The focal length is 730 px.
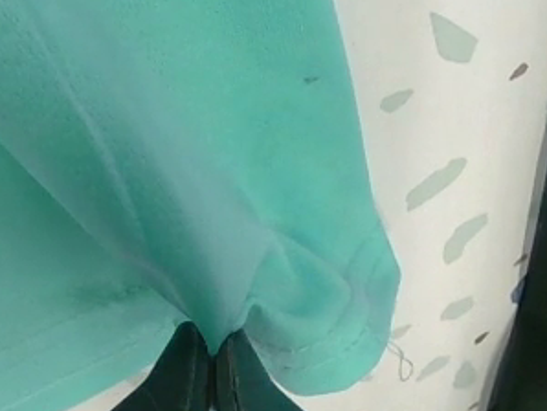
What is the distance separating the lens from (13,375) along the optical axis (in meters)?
0.175

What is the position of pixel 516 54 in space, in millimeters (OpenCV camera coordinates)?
(59, -37, 183)

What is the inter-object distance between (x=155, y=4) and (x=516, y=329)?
17.7 centimetres

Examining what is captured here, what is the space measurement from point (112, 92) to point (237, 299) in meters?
0.056

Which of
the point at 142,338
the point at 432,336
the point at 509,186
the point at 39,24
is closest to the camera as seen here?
the point at 39,24

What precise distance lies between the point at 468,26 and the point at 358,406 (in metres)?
0.134

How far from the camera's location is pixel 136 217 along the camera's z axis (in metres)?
0.152

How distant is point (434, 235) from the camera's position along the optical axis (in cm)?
21.0

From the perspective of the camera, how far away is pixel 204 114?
6.18 inches

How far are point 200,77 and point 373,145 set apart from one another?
0.050 metres

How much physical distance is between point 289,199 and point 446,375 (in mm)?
117

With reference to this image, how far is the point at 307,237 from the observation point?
0.614ft

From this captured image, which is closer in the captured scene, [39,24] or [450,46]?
[39,24]

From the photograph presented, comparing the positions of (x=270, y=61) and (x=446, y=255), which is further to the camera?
(x=446, y=255)

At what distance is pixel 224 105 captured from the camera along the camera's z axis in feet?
0.521

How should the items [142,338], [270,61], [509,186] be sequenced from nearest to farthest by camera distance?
1. [270,61]
2. [142,338]
3. [509,186]

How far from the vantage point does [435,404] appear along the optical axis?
0.881ft

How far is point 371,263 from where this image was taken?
20.1 centimetres

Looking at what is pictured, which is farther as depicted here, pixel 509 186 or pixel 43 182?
pixel 509 186

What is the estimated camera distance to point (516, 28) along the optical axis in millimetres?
178

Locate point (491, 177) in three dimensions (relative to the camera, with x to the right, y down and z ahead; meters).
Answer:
(0.060, -0.008, 0.206)

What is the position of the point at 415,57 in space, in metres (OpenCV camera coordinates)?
(0.032, -0.033, 0.170)
